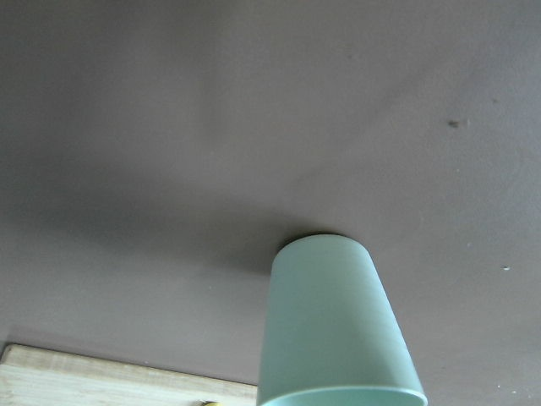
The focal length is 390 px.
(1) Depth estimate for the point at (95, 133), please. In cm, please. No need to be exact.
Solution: roughly 16 centimetres
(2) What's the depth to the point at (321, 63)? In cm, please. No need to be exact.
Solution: roughly 14 centimetres
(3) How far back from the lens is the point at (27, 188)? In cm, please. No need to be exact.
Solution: roughly 18 centimetres
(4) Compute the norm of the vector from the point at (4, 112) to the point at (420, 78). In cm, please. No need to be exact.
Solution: roughly 16 centimetres
